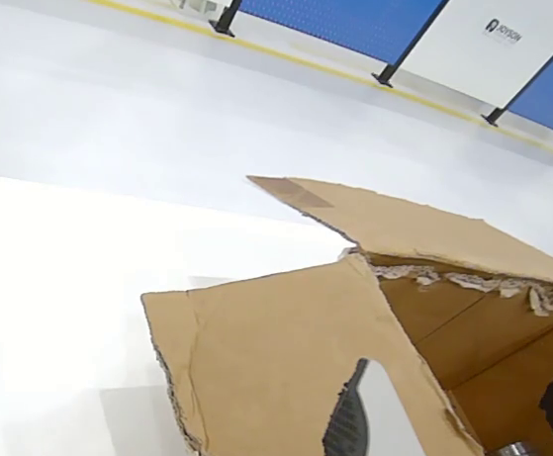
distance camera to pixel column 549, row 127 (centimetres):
588.8
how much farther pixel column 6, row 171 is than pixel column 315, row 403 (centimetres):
114.8
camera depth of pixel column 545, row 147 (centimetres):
577.1
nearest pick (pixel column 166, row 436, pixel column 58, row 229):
pixel column 166, row 436
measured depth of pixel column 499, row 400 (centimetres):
51.0
